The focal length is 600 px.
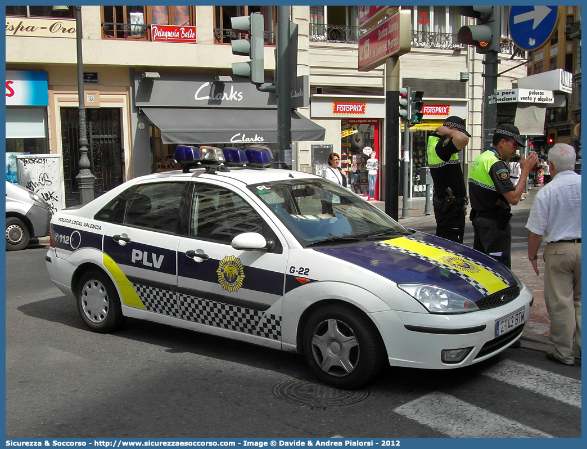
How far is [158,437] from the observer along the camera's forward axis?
11.9ft

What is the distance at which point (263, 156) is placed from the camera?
19.4 ft

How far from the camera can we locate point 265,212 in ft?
15.8

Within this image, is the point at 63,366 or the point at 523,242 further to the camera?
the point at 523,242

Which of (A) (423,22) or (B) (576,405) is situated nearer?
(B) (576,405)

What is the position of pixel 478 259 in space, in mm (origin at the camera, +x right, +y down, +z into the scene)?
(1493, 283, 4852)

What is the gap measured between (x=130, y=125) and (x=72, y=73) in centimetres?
224

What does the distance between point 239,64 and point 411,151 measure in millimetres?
14149

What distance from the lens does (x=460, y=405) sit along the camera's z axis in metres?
4.00

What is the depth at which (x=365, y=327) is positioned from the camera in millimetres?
4121

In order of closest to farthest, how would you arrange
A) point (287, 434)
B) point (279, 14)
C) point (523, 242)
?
point (287, 434), point (279, 14), point (523, 242)

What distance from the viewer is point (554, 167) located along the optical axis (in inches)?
190

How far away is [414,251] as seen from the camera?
15.3 feet

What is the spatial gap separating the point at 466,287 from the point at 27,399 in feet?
10.5

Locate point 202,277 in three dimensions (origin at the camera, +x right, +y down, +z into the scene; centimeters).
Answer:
(-75, 43, 494)

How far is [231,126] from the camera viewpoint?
18.9 m

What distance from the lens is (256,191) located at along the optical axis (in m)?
5.00

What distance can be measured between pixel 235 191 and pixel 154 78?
14.8 metres

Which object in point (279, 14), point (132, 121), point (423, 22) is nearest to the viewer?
point (279, 14)

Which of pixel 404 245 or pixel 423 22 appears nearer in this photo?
pixel 404 245

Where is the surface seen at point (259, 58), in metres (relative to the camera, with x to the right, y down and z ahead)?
(-0.55, -2.69, 9.75)

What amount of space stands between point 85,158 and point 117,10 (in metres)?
6.00

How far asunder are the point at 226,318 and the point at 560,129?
253 ft
